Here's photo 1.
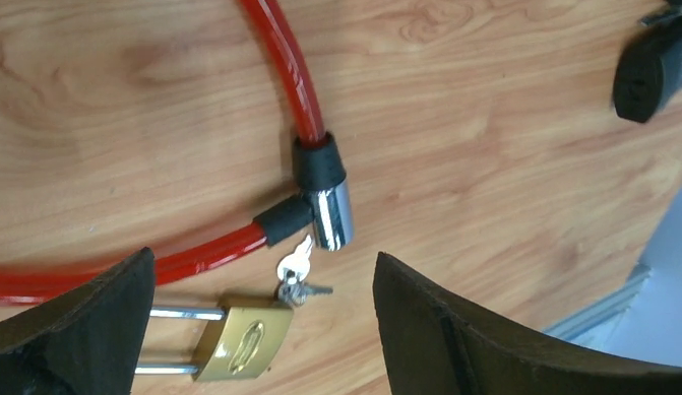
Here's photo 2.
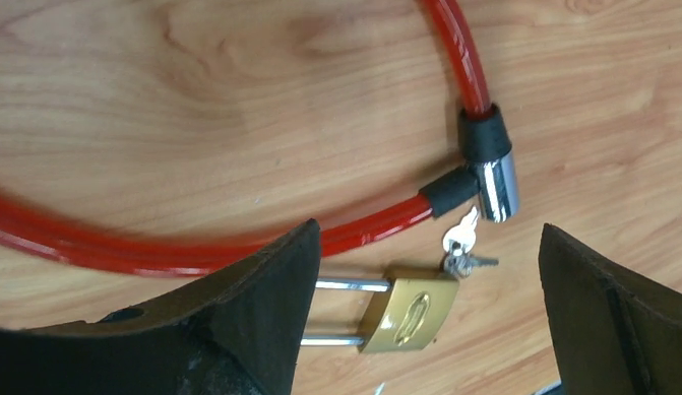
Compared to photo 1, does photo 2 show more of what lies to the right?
no
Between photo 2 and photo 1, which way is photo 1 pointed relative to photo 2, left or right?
right
